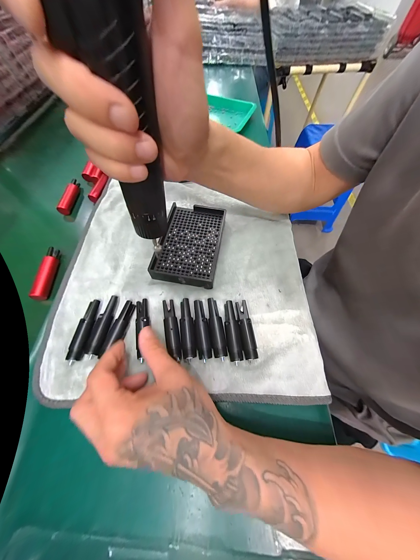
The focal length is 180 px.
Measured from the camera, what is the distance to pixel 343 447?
0.552ft

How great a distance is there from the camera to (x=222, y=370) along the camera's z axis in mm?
212

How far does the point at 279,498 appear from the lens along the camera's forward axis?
0.412 feet

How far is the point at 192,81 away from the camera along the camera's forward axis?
108 mm

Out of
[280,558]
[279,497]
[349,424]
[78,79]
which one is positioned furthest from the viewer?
[349,424]

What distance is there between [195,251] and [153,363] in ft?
0.535

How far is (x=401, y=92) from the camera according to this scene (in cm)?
16.4

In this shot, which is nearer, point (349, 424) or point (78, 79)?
point (78, 79)

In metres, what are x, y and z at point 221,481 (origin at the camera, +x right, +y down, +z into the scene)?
(0.008, 0.142, 0.129)

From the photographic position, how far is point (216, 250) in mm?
278

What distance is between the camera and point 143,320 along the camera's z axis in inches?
8.70

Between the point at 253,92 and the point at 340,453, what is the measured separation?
1.145m

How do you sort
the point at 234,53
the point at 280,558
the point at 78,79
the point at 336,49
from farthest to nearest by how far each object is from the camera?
the point at 336,49 > the point at 234,53 > the point at 280,558 > the point at 78,79

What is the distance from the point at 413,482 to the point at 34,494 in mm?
324

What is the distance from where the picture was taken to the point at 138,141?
0.110 m

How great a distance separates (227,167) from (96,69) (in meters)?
0.112

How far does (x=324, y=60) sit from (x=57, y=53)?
1329mm

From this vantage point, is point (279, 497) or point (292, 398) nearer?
point (279, 497)

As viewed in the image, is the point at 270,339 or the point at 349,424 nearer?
the point at 270,339

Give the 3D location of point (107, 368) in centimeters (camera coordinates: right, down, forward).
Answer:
(-9.0, 7.7, 16.1)

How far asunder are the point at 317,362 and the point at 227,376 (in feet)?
0.361

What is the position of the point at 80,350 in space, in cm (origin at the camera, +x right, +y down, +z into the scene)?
(-14.5, 7.9, 20.5)

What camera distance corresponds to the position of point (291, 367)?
0.215 meters
